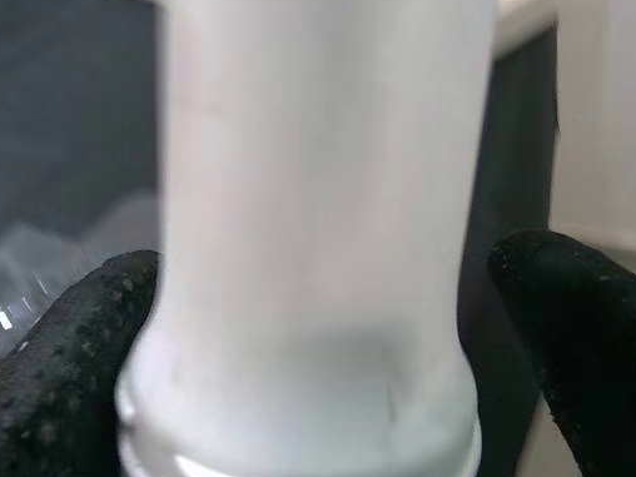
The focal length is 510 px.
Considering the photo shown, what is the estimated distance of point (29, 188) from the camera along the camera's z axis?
0.33 m

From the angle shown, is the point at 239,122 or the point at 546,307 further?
the point at 546,307

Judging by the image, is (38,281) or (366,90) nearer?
(366,90)

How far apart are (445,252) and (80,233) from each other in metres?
0.28

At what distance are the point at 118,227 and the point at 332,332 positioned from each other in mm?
267

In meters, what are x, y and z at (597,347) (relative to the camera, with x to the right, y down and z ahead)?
(0.039, 0.015, 0.071)

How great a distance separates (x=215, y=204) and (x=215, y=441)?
0.03 metres

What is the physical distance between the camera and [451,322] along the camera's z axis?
6.7 centimetres

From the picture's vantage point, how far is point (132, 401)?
6.5 centimetres

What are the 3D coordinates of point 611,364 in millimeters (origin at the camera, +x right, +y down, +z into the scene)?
(39, 17, 68)

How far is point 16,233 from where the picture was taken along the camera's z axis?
0.30 meters

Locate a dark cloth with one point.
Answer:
(25, 109)

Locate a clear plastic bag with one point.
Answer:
(15, 292)

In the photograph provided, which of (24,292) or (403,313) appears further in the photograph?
(24,292)

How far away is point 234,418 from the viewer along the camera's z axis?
0.06 metres

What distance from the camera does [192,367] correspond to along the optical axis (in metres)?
0.06

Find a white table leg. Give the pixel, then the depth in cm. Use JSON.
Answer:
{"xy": [316, 170], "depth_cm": 5.6}

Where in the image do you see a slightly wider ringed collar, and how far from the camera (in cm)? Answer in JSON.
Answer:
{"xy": [303, 472], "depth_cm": 5.6}

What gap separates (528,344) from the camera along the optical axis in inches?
3.52

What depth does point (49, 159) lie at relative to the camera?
1.168ft
